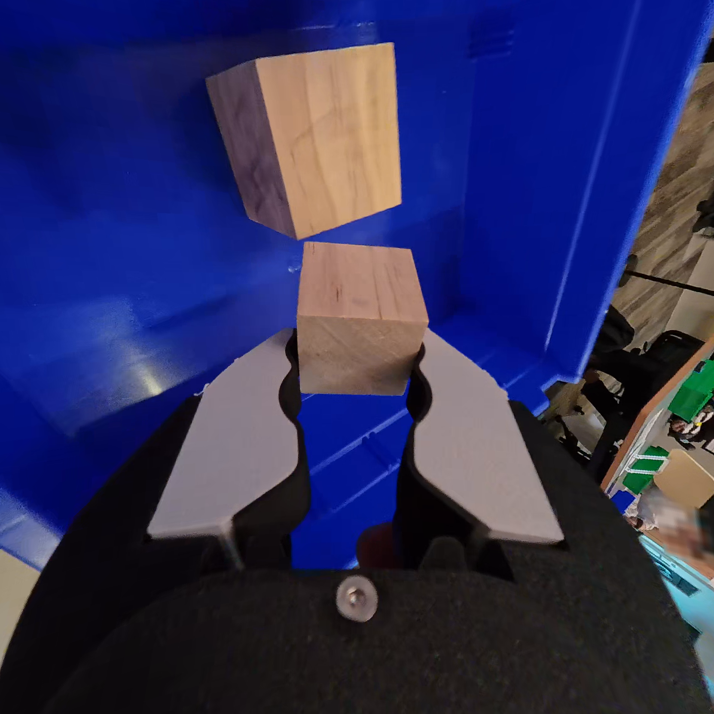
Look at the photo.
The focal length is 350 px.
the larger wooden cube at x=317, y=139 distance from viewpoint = 11.5 cm
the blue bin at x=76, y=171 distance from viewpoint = 12.2 cm
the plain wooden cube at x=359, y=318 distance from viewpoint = 9.9 cm
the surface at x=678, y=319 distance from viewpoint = 415.5 cm
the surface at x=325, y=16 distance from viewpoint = 13.5 cm
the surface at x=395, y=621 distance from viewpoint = 4.7 cm
